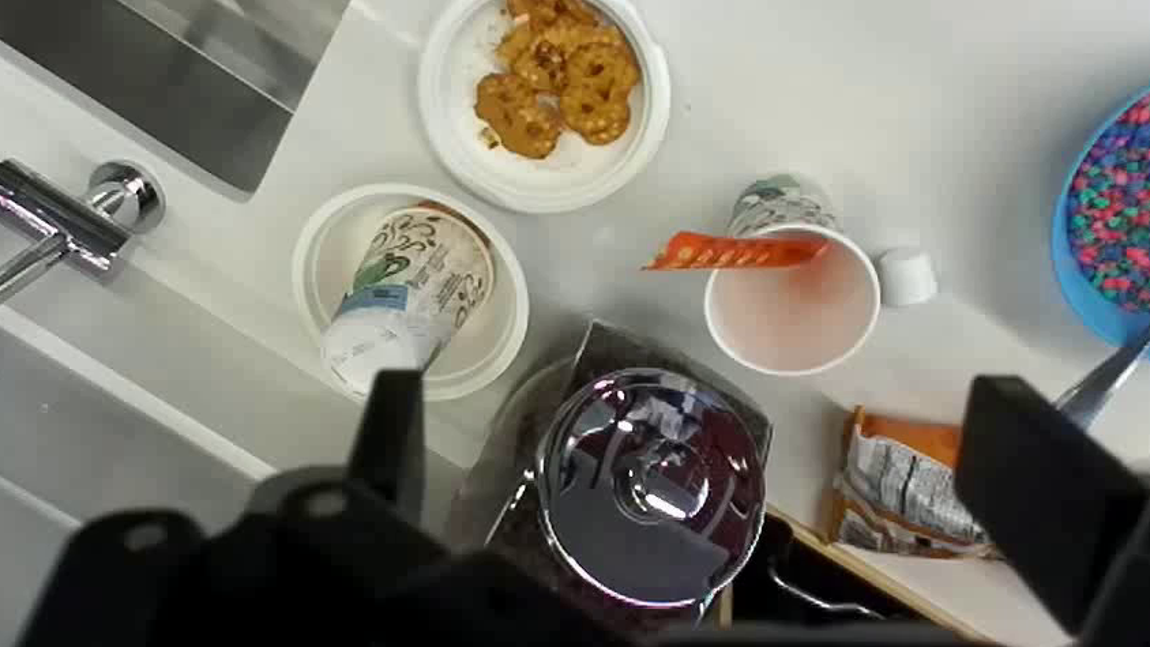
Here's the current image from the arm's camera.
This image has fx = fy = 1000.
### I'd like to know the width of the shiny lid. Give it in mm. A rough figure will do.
137

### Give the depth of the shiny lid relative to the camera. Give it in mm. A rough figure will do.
596

